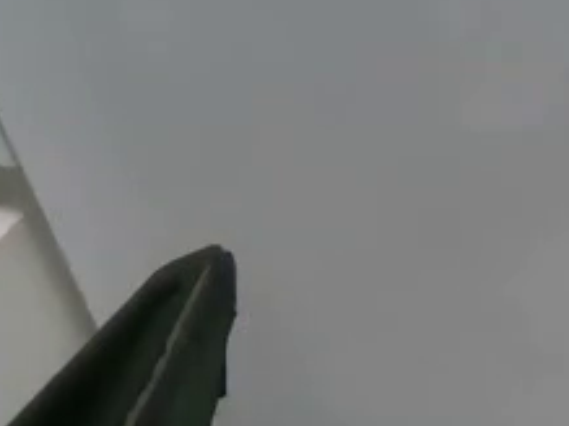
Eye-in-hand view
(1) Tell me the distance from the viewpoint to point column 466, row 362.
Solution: Roughly 38.8 centimetres.
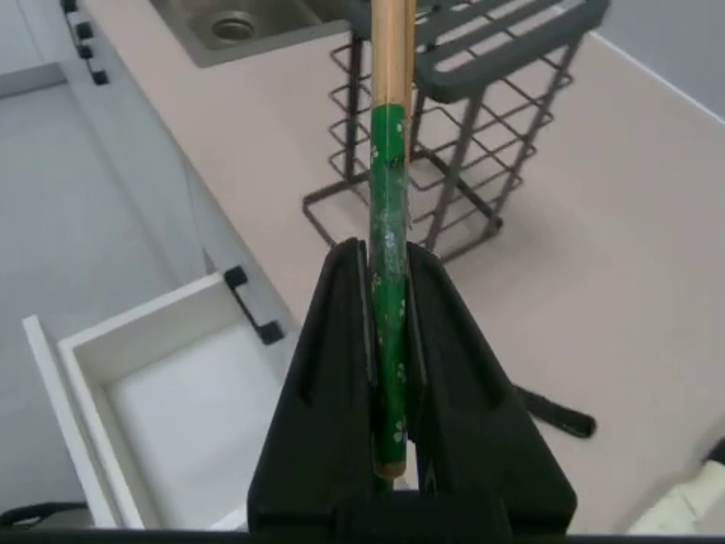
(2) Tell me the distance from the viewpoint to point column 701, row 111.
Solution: Roughly 66.5 centimetres.
